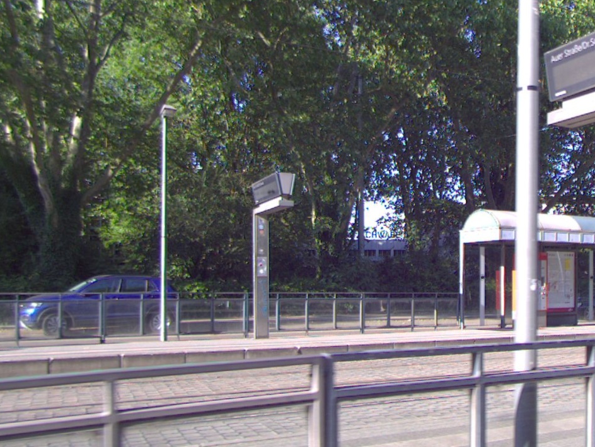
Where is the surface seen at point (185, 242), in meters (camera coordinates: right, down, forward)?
(-4.19, 0.76, 25.30)

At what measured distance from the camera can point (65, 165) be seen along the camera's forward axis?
25295 millimetres

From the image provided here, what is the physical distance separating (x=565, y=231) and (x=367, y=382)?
29.8ft

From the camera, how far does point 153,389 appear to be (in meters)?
8.86

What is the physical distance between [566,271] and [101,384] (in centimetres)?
1334

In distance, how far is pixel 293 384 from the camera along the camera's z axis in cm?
907

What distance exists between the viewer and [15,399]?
8.44 m

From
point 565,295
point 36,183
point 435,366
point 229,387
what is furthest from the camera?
point 36,183

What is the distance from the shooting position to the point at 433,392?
8025 mm

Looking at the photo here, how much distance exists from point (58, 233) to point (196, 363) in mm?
15333

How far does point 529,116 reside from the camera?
2.85 m

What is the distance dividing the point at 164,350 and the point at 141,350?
14.0 inches

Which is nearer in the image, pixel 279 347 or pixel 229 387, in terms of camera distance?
pixel 229 387

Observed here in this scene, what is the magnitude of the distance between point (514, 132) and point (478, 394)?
5661 mm

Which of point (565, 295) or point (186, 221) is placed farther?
point (186, 221)

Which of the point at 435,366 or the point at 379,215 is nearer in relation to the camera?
the point at 435,366

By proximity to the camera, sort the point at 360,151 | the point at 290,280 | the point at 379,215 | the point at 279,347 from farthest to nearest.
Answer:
1. the point at 379,215
2. the point at 290,280
3. the point at 360,151
4. the point at 279,347

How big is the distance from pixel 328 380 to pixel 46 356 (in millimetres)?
4313

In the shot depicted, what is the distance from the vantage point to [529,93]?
283 cm

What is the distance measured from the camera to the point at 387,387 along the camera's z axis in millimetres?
8577

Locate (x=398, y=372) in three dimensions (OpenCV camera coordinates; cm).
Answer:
(163, 233, 987)

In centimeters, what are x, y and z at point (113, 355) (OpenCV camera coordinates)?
(-289, 204, 1049)

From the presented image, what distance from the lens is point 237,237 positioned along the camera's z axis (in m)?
26.3
